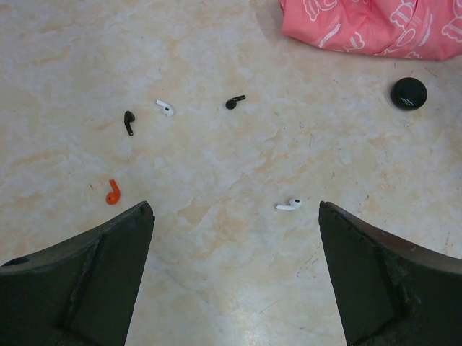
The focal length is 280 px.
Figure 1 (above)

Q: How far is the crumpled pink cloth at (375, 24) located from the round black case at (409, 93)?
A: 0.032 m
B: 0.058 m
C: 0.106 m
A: C
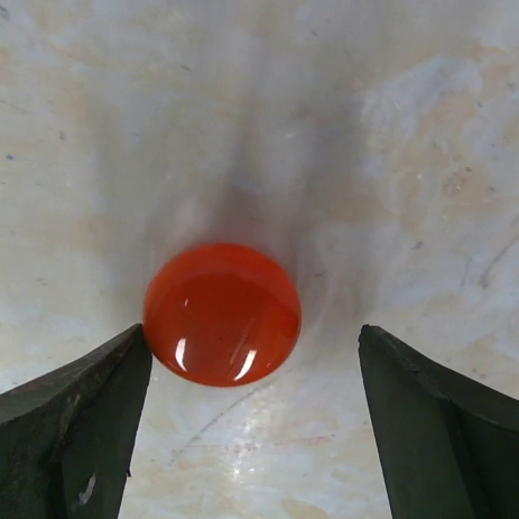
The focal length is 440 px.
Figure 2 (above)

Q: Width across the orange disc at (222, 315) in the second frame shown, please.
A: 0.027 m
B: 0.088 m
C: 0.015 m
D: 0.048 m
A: D
